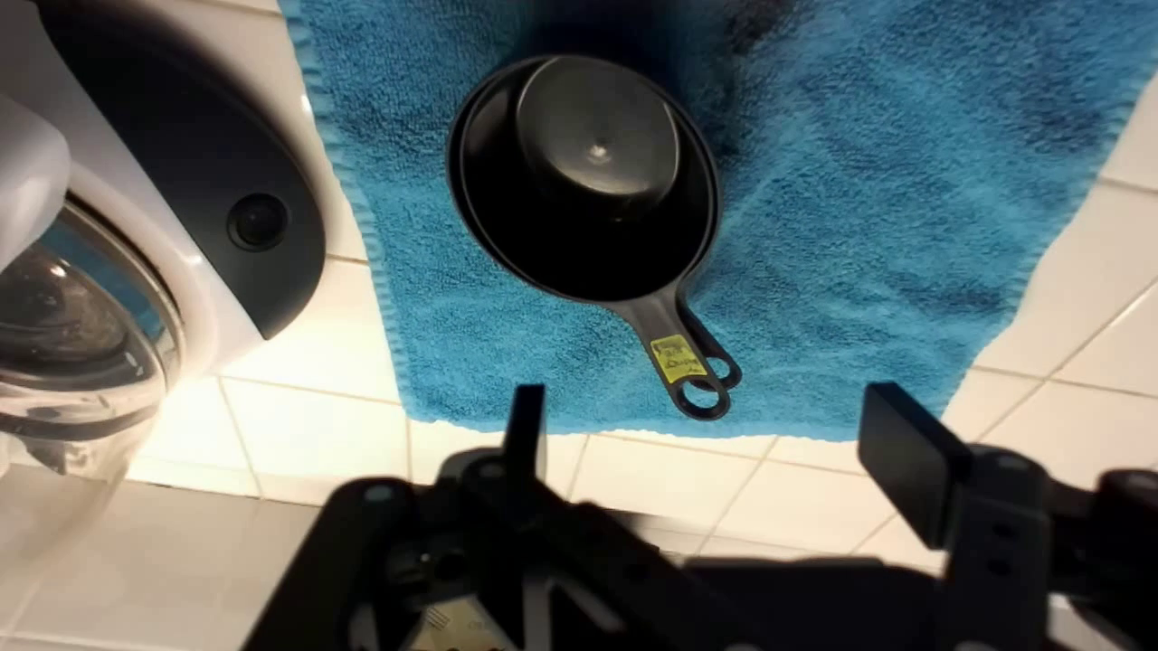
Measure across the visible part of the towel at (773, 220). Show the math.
True span ≈ 29.0 cm
Opposite edges: (357, 220), (1069, 220)
Apparent span = 1069 - 357 = 712 px
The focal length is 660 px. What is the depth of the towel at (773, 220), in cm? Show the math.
Distance = focal length · true span / apparent span = 660 · 29.0 / 712 = 26.9 cm
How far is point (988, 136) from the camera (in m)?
0.232
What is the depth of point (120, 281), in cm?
23.5
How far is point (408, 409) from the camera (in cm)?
38.8
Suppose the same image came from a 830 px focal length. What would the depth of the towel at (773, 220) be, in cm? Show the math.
Distance = focal length · true span / apparent span = 830 · 29.0 / 712 = 33.8 cm
